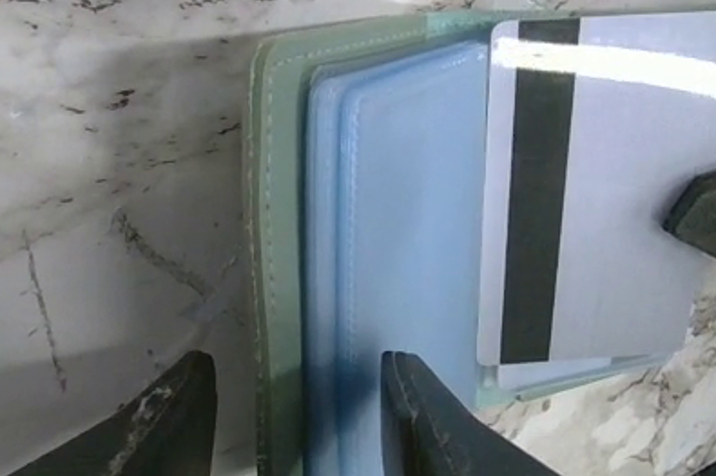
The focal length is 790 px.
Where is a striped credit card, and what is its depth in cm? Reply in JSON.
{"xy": [611, 87], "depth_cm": 16.8}
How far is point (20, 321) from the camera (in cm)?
13.5
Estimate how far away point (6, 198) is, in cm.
12.6
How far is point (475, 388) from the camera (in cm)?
19.3
